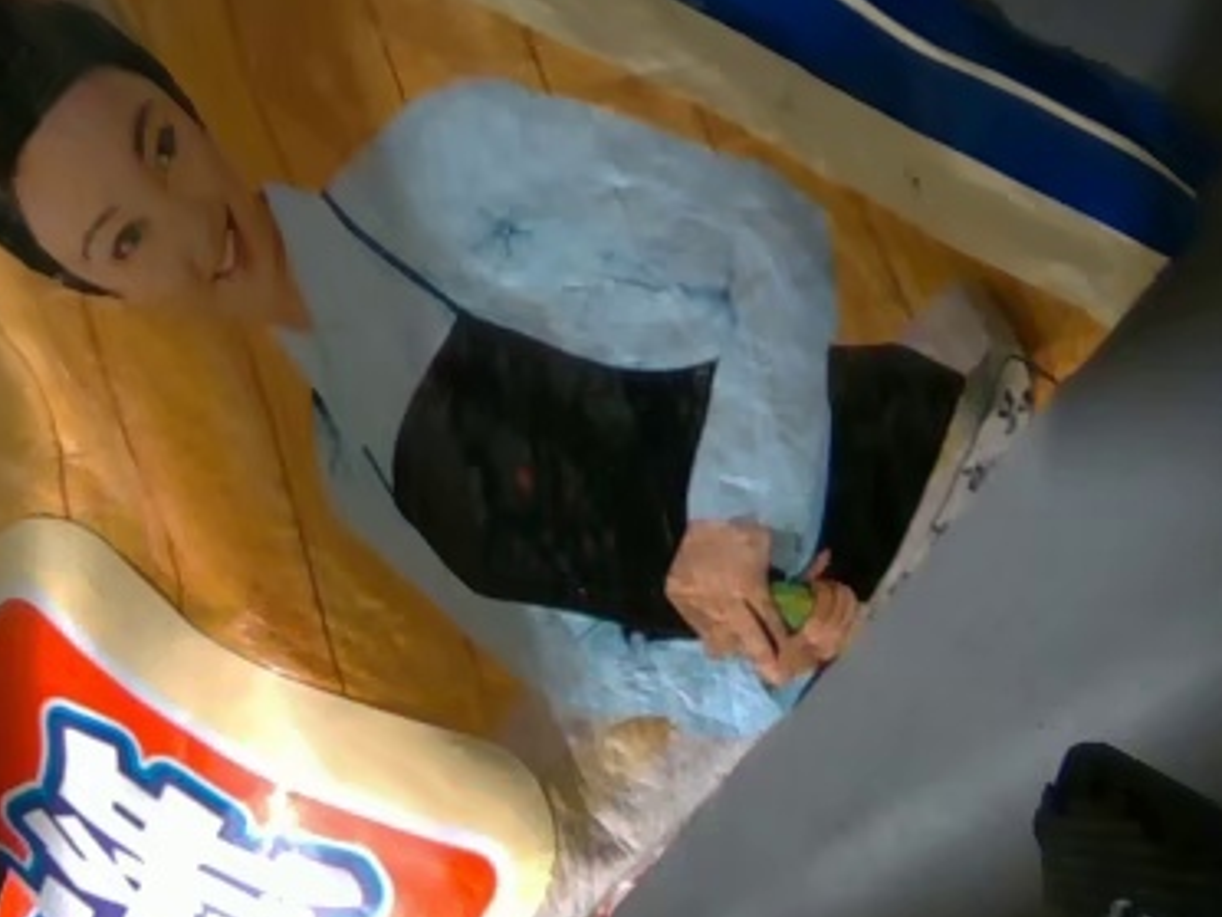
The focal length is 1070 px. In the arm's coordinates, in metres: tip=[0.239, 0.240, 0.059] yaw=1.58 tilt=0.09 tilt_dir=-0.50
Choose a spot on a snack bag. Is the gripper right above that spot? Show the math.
Snack bag: at (438, 244)
Where the gripper would land: (505, 806)
Gap right in the image: about -0.006 m
Gap up in the image: about 0.048 m
Image right, in the arm's axes = (cos(yaw), sin(yaw)) = (cos(1.58), sin(1.58)) = (-0.009, 1.000)
Image up, in the arm's axes = (-sin(yaw), cos(yaw)) = (-1.000, -0.009)
Move = gap right * image right + gap up * image up = -0.006 * (-0.009, 1.000) + 0.048 * (-1.000, -0.009) = (-0.048, -0.006) m
Goal = tip + move = (0.239, 0.240) + (-0.048, -0.006) = (0.191, 0.234) m
Distance to move = sqrt((-0.048)^2 + (-0.006)^2) = 0.048 m
Lined up (within 0.02 m)? 0.048 >= 0.02, so no
